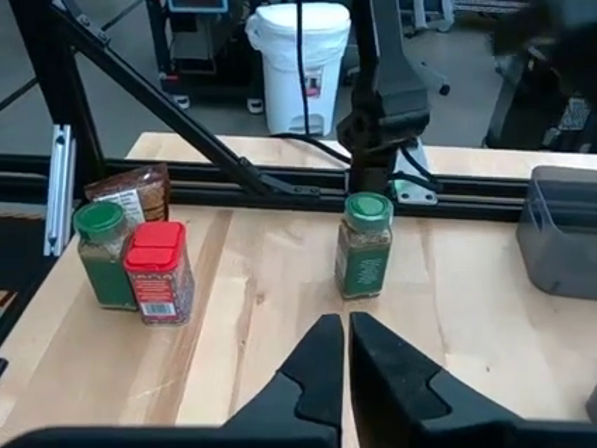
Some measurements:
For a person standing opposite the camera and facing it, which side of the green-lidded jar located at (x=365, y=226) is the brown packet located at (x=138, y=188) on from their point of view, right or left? right
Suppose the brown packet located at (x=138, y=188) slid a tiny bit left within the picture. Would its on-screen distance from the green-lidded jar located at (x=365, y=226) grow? yes
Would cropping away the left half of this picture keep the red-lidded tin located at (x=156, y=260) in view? no
